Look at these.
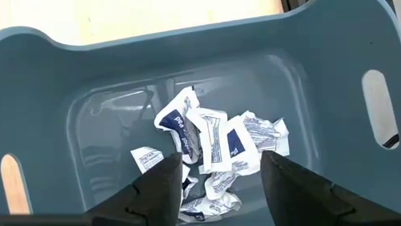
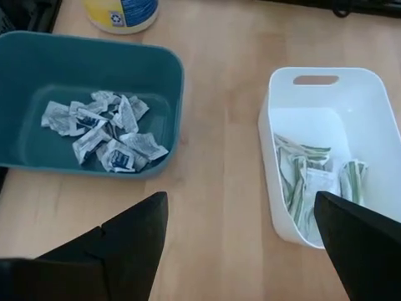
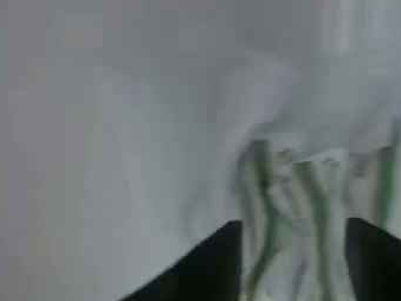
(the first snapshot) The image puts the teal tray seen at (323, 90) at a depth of 18.4cm.
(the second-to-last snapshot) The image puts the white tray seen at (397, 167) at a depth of 27.3cm.
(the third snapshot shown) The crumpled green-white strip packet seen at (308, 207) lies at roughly 14.6cm from the camera.
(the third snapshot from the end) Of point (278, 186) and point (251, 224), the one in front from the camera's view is point (278, 186).
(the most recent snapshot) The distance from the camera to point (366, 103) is 12.8cm.
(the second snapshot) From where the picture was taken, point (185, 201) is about 31.5cm away.
